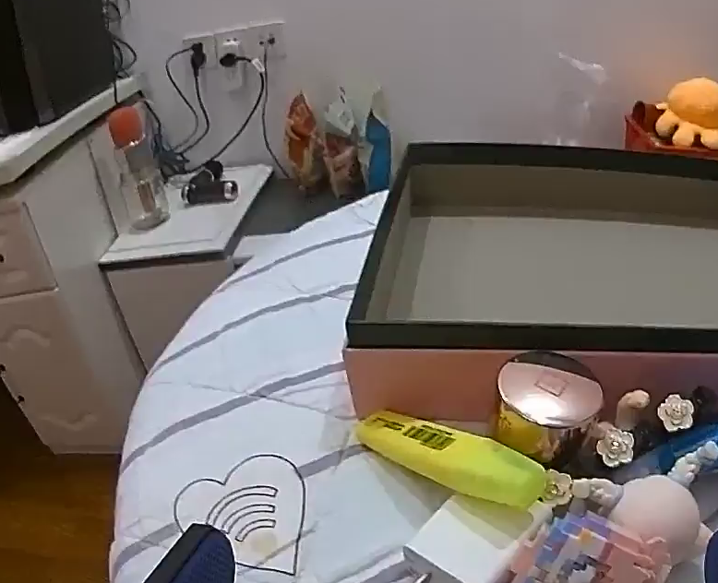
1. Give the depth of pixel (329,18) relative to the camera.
1.17 m
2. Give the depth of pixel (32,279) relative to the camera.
0.96 m
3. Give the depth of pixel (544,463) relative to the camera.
0.22 m
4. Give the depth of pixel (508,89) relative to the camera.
1.20 m
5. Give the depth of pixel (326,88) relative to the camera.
1.26 m
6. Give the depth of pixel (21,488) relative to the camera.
1.21 m
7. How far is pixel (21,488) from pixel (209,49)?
1.15 m
